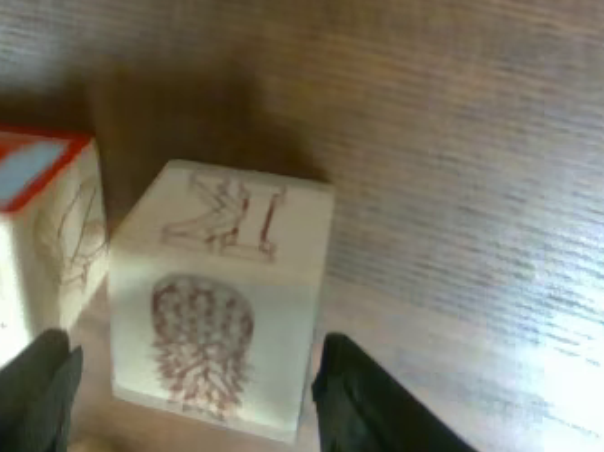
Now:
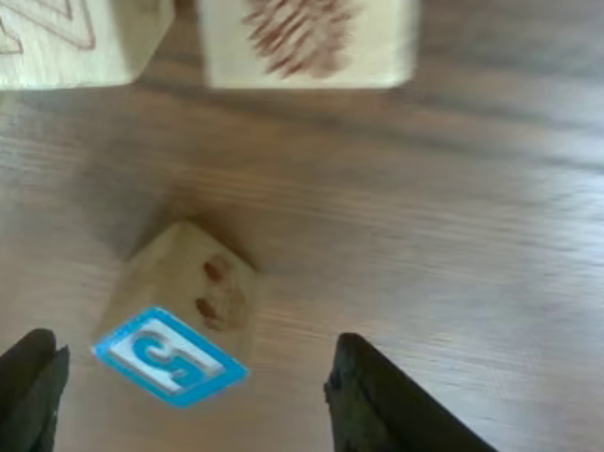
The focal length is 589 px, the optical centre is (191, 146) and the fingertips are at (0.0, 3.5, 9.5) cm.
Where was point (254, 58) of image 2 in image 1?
[156, 376]
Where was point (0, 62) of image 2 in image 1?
out of view
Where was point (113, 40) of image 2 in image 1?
[25, 332]
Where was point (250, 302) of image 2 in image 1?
out of view
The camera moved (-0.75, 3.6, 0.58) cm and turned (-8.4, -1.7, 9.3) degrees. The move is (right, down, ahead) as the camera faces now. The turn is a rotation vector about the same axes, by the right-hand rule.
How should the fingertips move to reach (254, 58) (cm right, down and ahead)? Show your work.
Same point in image 1: (156, 376)
Lens distortion: small
Without the rotation = (156, 376) rotated by (8.4, 1.7, -9.3) degrees = (204, 283)
Shift in y = 283 - 58 = 225 px
Pixels from centre = 283 - 146 = 137 px
Depth = (focal length · move down - pixels from centre · move ahead) / shift = (589 · 3.6 - 137 · 0.58) / 225 = (2120.4 - 79.46) / 225 = 2040.94 / 225 = 9.1 cm
Right of the camera = (x - centre x) · depth / focal length = (254 - 191) · 9.1 / 589 = 1.0 cm
Down from the camera = (y - centre y) · depth / focal length = (58 - 146) · 9.1 / 589 = -1.4 cm
From the fingertips = (right, down, depth) - fingertips = (1.0, -1.4, 9.1) - (0.0, 3.5, 9.5) = (1.0, -4.9, -0.4) cm
Between the fingers? no
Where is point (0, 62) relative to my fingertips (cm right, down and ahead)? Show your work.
Same point in image 1: out of view, so can't triangulate
Depth by eye ≈ 9.9 cm
Right of the camera = (x - centre x) · depth / focal length = (0 - 191) · 9.9 / 589 = -3.2 cm
Down from the camera = (y - centre y) · depth / focal length = (62 - 146) · 9.9 / 589 = -1.4 cm
From the fingertips = (right, down, depth) - fingertips = (-3.2, -1.4, 9.9) - (0.0, 3.5, 9.5) = (-3.2, -4.9, 0.4) cm
Between the fingers? no
